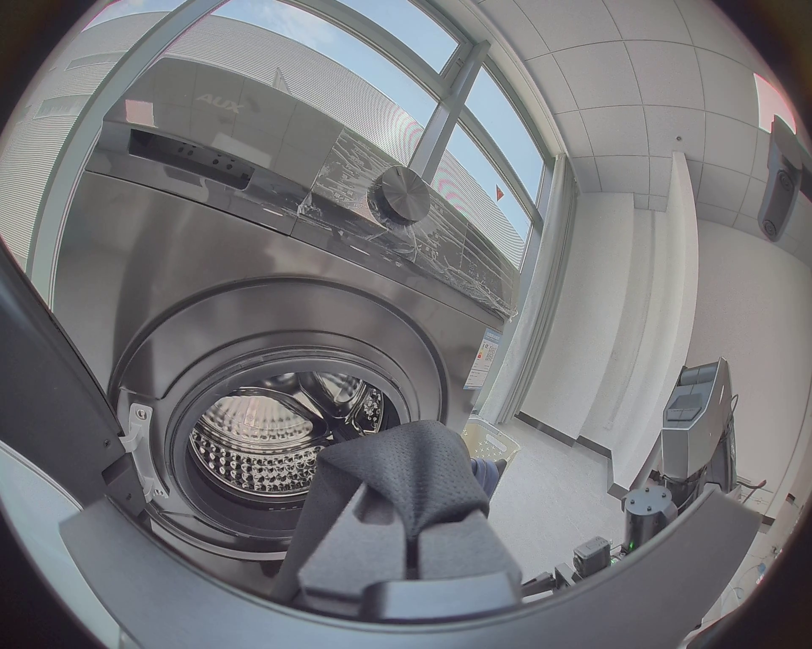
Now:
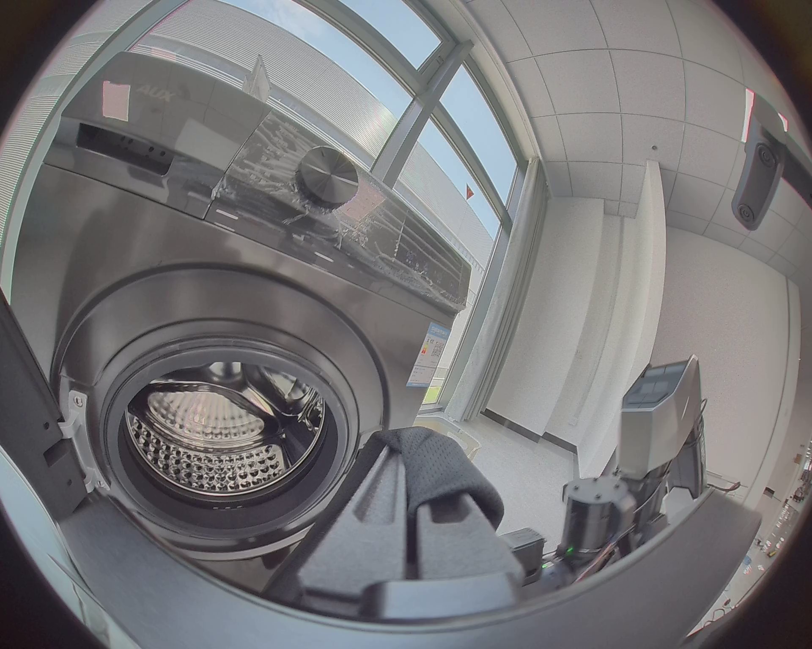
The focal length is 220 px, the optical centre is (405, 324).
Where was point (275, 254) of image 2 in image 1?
[358, 270]
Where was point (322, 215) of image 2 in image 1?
[400, 232]
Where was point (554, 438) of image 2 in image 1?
[588, 442]
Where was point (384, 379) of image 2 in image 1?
[445, 383]
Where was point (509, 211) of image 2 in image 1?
[540, 210]
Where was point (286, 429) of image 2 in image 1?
[334, 431]
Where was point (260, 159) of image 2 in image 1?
[341, 177]
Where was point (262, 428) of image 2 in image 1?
[310, 430]
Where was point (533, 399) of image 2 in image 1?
[568, 401]
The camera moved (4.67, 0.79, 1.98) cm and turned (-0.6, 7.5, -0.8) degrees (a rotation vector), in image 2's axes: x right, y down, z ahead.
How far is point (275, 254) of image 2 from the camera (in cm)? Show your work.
In image 1: (358, 270)
Lens distortion: too large to triangulate
Estimated depth: about 17.4 cm
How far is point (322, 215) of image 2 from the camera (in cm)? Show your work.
In image 1: (400, 232)
Lens distortion: too large to triangulate
Estimated depth: about 18.6 cm
